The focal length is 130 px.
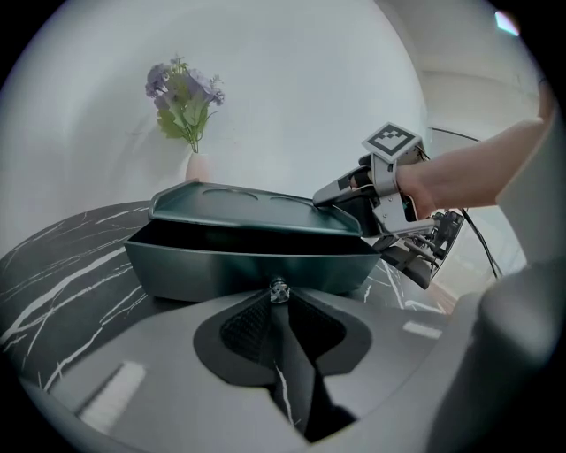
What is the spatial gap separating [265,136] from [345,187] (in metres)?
0.31

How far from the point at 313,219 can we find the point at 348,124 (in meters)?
0.60

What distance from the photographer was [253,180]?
0.41m

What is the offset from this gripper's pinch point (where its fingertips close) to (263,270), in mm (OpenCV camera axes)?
(-24, -13, 6)

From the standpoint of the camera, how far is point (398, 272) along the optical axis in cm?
21.6

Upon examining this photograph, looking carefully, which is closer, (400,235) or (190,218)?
(190,218)

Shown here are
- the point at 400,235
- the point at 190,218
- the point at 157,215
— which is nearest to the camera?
the point at 157,215

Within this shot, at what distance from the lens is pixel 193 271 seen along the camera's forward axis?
106 mm

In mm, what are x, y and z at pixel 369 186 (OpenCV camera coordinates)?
(126, -57, 168)

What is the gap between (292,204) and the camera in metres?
0.21

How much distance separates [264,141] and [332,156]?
0.31 meters

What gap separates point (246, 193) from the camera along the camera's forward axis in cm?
21.4

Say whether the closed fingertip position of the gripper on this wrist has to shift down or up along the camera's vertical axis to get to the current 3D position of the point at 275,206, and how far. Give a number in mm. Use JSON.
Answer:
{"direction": "up", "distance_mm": 80}

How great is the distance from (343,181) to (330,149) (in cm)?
40.4

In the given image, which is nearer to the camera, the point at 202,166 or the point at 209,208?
the point at 209,208

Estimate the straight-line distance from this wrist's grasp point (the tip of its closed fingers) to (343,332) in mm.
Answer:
61

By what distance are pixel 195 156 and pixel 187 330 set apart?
29.6 cm

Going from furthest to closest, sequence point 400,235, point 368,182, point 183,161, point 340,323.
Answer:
point 183,161
point 368,182
point 400,235
point 340,323

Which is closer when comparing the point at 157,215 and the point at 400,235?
the point at 157,215

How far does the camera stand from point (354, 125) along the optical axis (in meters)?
0.49

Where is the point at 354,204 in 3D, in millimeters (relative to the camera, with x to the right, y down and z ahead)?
(119, -34, 202)

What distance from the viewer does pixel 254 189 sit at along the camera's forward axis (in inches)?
9.75

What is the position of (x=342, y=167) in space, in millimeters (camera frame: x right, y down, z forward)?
(287, -272, 565)

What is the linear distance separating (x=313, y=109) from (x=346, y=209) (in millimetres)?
424

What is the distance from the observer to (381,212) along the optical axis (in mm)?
152

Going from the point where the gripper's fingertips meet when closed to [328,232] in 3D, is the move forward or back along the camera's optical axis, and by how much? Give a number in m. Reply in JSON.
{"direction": "forward", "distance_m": 0.041}

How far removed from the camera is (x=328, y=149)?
48.8 centimetres
